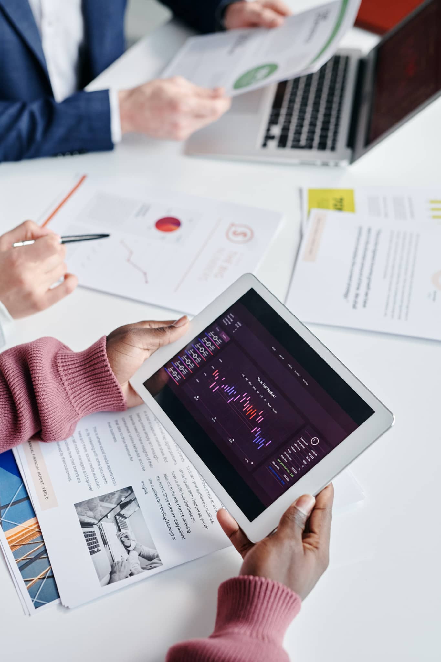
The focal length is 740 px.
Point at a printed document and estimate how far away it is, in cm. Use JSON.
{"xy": [159, 241], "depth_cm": 89.3}
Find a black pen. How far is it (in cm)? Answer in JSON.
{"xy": [66, 239], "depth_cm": 86.6}
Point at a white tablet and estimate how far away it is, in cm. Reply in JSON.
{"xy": [259, 405], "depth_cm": 66.9}
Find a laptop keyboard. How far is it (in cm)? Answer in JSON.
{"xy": [309, 109], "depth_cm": 104.5}
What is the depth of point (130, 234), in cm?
90.1
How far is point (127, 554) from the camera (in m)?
0.653
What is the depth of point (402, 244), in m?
0.885
